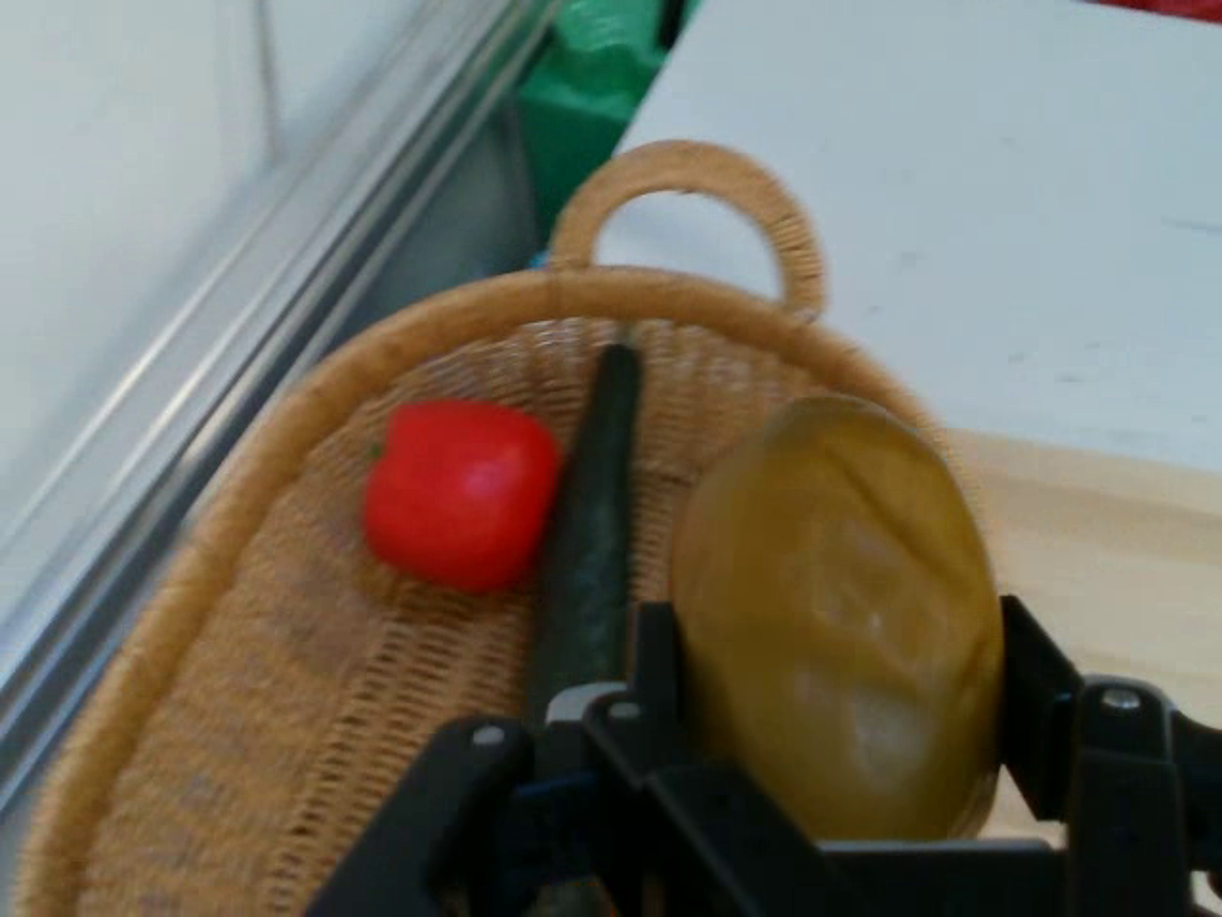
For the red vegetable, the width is 6 cm.
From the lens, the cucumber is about 40 cm away.
